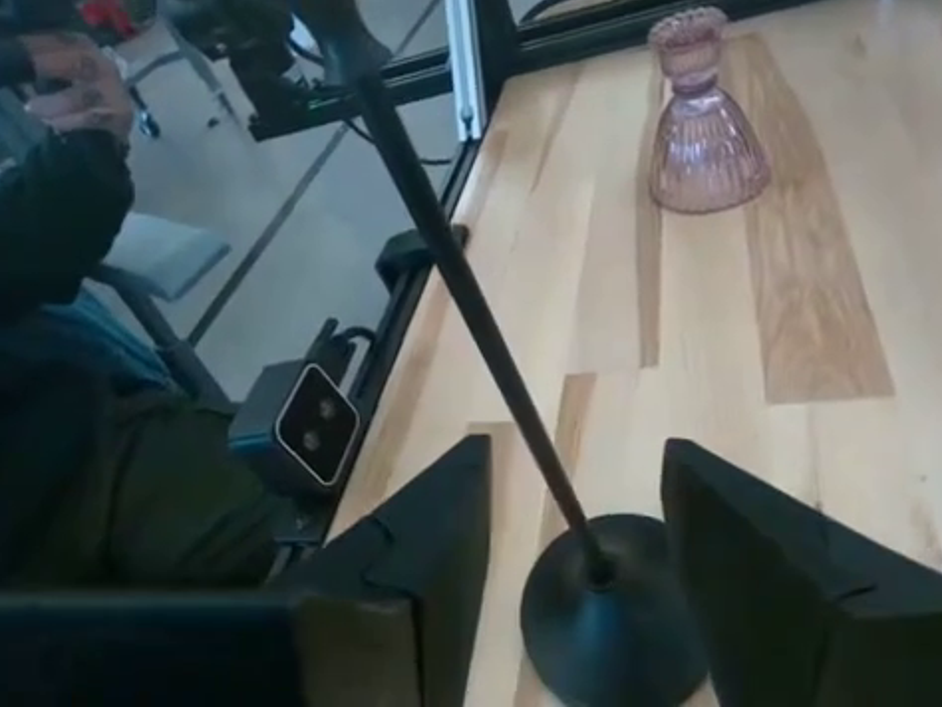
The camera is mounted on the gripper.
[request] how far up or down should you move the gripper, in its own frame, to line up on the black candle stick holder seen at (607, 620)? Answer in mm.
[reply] 96 mm down
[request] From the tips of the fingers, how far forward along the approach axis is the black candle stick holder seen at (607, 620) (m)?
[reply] 0.067 m
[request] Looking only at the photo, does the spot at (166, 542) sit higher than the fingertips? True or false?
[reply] false
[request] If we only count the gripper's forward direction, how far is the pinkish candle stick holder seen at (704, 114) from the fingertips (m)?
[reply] 0.268 m
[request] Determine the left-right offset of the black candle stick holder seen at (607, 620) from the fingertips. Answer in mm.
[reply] 17 mm right
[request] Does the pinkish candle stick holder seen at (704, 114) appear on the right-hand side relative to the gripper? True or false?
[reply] true
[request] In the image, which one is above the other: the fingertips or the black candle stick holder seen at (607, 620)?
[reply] the fingertips
